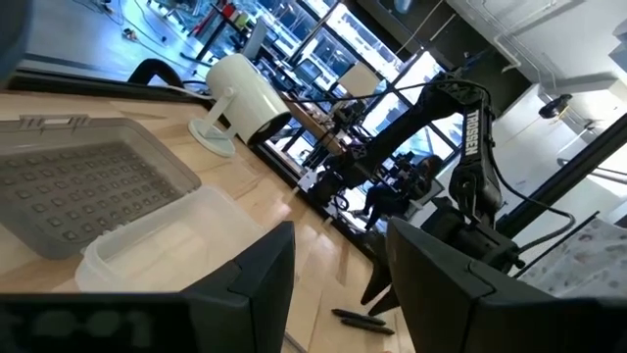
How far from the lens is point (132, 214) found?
334 millimetres

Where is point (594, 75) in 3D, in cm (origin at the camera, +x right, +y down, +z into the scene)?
(284.3, -107.0, 320.6)

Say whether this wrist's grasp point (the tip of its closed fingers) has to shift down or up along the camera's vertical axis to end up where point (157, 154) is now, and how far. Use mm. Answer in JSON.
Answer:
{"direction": "up", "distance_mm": 53}

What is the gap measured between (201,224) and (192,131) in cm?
25.9

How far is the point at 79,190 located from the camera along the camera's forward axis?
30.6cm

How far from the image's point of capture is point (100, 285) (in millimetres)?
226

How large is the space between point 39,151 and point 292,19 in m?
4.356

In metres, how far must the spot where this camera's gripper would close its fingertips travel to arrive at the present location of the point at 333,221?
0.662

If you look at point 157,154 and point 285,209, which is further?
point 285,209

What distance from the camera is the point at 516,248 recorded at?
0.423 m

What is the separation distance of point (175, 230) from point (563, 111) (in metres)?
4.534

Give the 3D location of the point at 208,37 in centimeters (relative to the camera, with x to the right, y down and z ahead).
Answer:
(-149.0, -196.9, 437.6)

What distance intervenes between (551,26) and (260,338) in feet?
13.707

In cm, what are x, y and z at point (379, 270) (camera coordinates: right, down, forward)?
(10.6, 14.9, 52.4)

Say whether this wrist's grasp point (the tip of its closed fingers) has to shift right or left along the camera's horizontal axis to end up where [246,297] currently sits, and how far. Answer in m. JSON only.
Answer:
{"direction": "left", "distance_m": 0.023}

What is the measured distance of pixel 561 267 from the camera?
244.1 centimetres

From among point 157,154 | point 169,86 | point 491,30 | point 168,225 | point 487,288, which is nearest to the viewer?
point 487,288

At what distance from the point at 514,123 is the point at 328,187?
12.820 ft

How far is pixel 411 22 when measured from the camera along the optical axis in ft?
13.234

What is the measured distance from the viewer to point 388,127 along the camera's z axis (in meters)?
0.708

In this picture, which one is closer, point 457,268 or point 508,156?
point 457,268

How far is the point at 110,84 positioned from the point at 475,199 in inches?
22.88

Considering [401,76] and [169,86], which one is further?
[401,76]

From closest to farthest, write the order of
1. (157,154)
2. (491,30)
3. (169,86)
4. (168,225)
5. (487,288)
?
(487,288), (168,225), (157,154), (169,86), (491,30)

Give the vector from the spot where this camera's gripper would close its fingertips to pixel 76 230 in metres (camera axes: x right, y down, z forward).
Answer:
(-0.217, 0.025, 0.163)

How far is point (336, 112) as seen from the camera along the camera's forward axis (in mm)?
2146

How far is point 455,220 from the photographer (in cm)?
46.8
